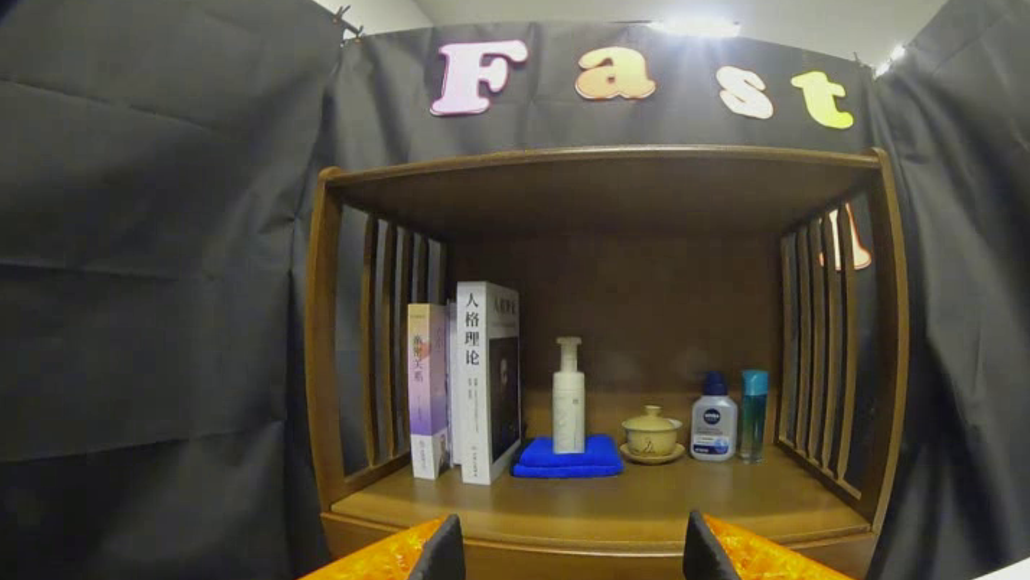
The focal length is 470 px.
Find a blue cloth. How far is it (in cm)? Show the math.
Position in the image: (600, 462)
Opposite edges: (515, 460), (620, 454)
Size in pixels = sqrt((620 - 515)^2 + (460 - 454)^2) = 105 px
Real size ≈ 13.0 cm
Depth = focal length * real size / size in pixels = 470 * 13.0 / 105 = 58.2 cm
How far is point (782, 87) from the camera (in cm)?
127.7
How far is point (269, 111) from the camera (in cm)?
86.6
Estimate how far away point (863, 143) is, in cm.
125.5
